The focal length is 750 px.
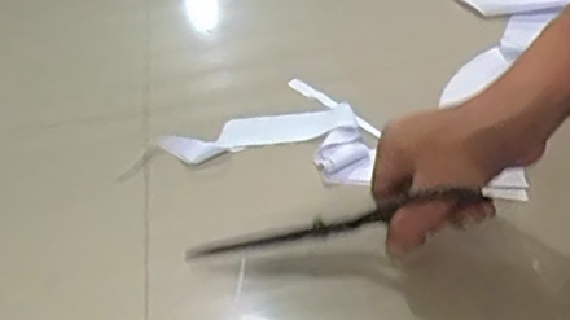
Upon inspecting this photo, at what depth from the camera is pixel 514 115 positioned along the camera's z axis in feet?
1.600

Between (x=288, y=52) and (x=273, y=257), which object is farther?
(x=288, y=52)

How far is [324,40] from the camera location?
887mm

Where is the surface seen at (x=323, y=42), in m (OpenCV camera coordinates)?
(0.046, -0.141, 0.886)

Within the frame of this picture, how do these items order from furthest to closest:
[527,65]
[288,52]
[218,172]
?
[288,52]
[218,172]
[527,65]

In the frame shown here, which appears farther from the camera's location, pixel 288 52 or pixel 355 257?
pixel 288 52

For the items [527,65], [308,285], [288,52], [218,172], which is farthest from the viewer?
[288,52]

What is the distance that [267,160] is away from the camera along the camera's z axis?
0.649 meters

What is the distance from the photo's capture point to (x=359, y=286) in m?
0.549

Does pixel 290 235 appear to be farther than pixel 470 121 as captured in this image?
Yes

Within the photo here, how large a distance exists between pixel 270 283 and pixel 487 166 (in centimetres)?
18.6

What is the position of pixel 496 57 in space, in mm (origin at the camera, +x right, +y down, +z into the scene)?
(200, -97, 709)

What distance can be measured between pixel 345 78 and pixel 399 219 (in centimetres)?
42.8

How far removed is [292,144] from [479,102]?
0.203 m

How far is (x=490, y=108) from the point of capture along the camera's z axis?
49.1cm

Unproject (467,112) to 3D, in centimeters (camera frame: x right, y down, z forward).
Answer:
(12.0, -3.2, 49.7)

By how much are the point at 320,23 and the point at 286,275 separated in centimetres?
39.4

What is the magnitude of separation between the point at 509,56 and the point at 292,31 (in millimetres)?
262

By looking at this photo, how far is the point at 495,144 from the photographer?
19.40 inches

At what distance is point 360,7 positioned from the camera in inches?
34.66

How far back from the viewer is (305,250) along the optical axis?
56.7cm

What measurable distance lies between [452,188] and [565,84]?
0.098m

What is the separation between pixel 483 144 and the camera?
1.609 ft
